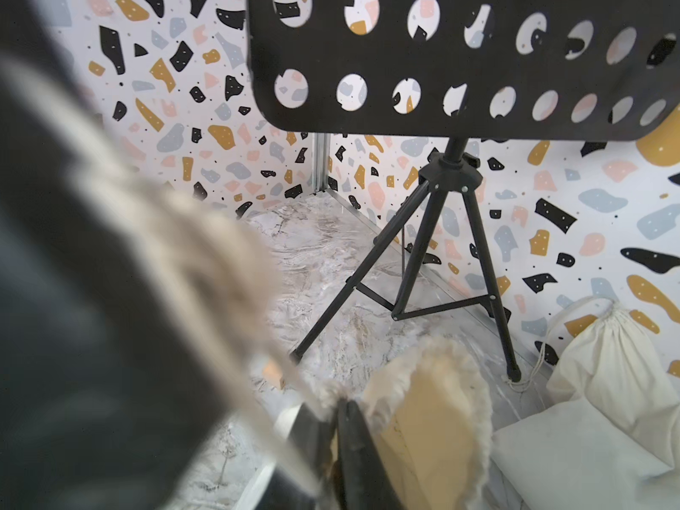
Moving straight along its axis, the tool tip reaches the level of the music stand seen at (664, 71) after 223 mm.
In the photo, the music stand seen at (664, 71) is found to the right of the gripper.
The gripper is lined up with the tripod seen at (448, 174) once it moves 121 mm right and 23 mm up.
With the gripper as reference, the bag seen at (596, 454) sits to the right.
To point right at the bag seen at (596, 454), the image-frame shift for the gripper is down.
